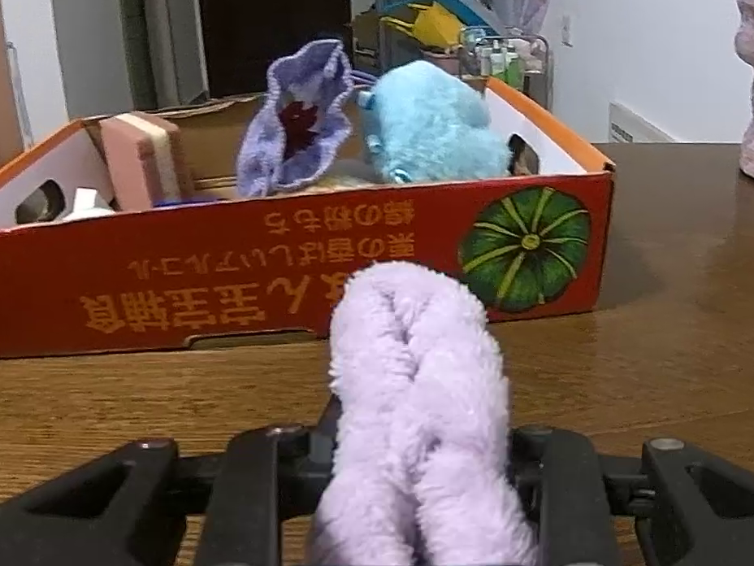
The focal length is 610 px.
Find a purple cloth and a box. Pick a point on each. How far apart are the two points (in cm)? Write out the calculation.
Purple cloth: at (301, 126), depth ~ 26.7 cm
Box: at (184, 276), depth ~ 24.2 cm
Difference in the image plane ~ 8.1 cm
Depth difference = 26.7 - 24.2 = 2.5 cm
Distance = sqrt(difference in the image plane**2 + depth difference**2) = sqrt(8.1**2 + 2.5**2) = 8.5 cm
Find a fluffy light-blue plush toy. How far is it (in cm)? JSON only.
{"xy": [423, 122], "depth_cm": 28.2}
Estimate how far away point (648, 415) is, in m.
0.21
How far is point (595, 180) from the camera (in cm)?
24.3
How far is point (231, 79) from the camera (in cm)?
453.9
